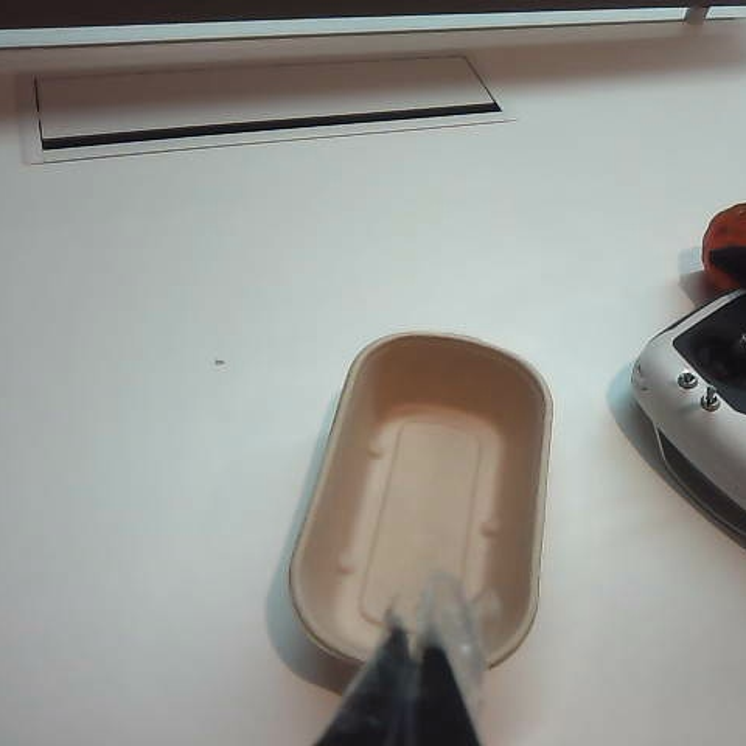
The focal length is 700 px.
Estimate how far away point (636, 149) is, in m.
0.648
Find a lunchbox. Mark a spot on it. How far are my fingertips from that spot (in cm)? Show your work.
Where the fingertips would meet: pixel (410, 657), depth ≈ 9.5 cm
Lunchbox: pixel (543, 451), depth ≈ 37.4 cm
Forward = object depth - fingertip depth = 37.4 - 9.5 = 27.9 cm
Right of the fingertips ≈ 4.3 cm
Down from the fingertips ≈ 0.3 cm
Total distance = √(forward² + right² + down²) = √(27.9² + 4.3² + 0.3²) = 28.2 cm
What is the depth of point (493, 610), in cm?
34.5
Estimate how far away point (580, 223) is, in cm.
56.9
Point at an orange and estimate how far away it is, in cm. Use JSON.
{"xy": [743, 233], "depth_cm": 49.6}
